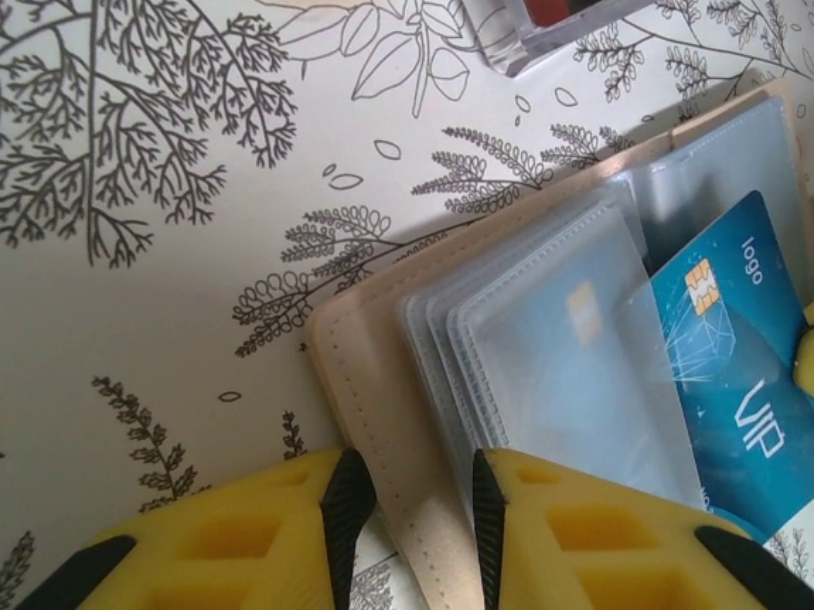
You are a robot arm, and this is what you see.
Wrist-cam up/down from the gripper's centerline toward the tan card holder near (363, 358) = up
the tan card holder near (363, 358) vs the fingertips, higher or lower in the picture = higher
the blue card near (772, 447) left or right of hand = right
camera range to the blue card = 13.7cm
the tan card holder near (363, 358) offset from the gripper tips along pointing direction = 0.9cm
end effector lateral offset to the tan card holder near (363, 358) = 0.9cm to the left
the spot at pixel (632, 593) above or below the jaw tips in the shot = below
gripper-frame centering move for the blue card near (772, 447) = 9.0cm to the right / 2.8cm down
